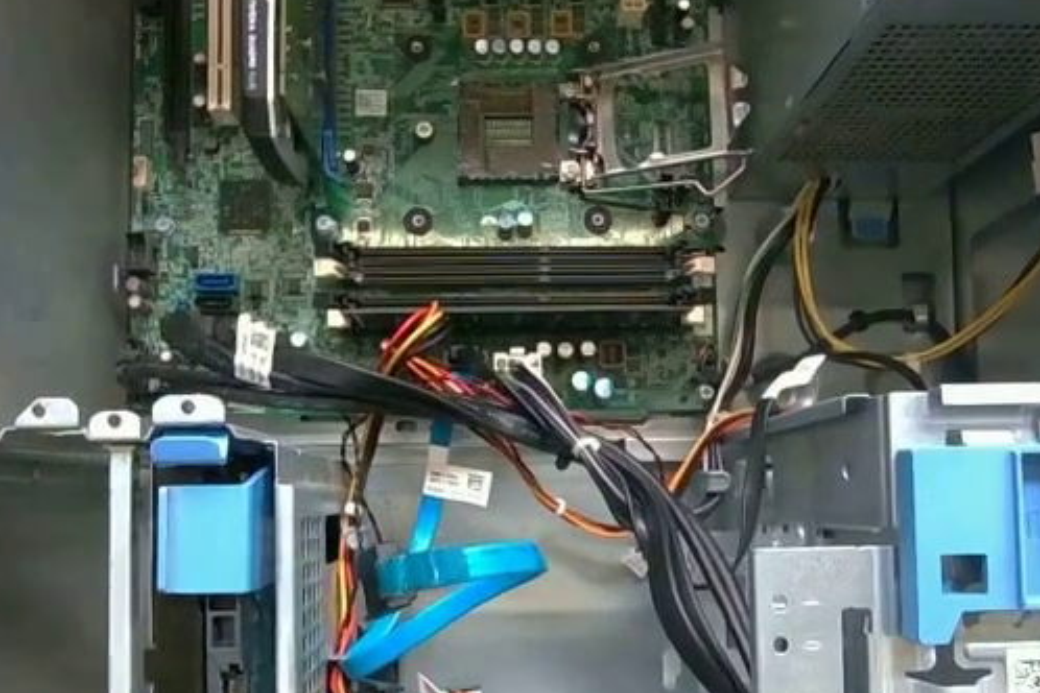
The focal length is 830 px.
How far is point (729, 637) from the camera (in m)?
0.242
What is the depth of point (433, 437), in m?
0.296
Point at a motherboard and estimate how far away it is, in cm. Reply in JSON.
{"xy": [376, 136], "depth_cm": 34.5}
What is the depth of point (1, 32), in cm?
25.1
